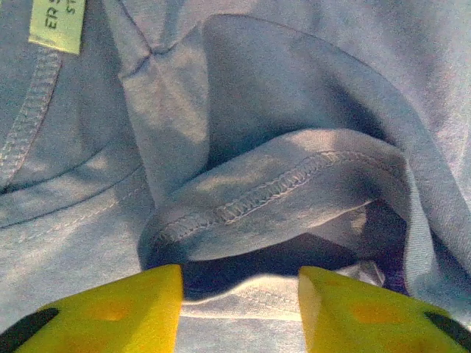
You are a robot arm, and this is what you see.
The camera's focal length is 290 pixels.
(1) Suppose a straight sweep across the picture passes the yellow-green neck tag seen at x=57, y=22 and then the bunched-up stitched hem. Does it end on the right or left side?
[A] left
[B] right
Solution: [B]
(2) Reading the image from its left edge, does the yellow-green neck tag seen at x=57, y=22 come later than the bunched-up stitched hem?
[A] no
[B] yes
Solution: [A]
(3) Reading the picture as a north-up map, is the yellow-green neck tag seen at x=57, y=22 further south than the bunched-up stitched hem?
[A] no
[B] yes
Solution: [A]
